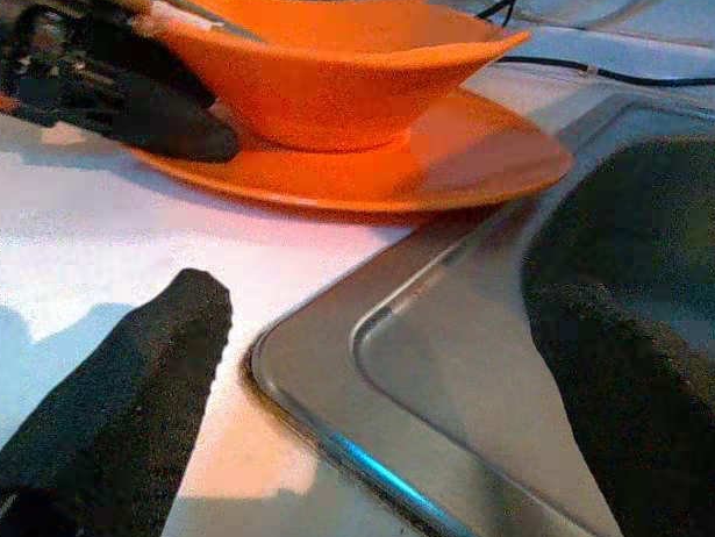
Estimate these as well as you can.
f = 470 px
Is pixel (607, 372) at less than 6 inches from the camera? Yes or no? yes
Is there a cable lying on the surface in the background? Yes, a black cable runs along the back.
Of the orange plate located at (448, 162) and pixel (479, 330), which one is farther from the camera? the orange plate located at (448, 162)
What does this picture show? Dark gripper fingers are over a white counter beside a metal sink, with an orange bowl on an orange plate near the sink's edge.
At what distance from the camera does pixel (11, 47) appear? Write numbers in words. six inches
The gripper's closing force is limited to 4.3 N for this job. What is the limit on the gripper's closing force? 4.3 N
